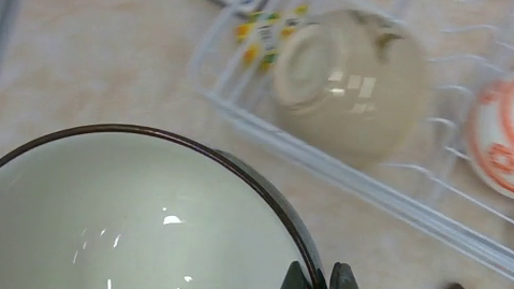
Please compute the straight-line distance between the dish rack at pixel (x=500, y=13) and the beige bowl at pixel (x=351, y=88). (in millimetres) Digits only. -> 257
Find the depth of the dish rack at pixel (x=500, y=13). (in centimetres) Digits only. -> 45.4
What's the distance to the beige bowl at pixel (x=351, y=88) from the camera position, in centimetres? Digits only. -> 28.9
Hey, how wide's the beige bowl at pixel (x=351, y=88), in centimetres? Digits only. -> 10.6
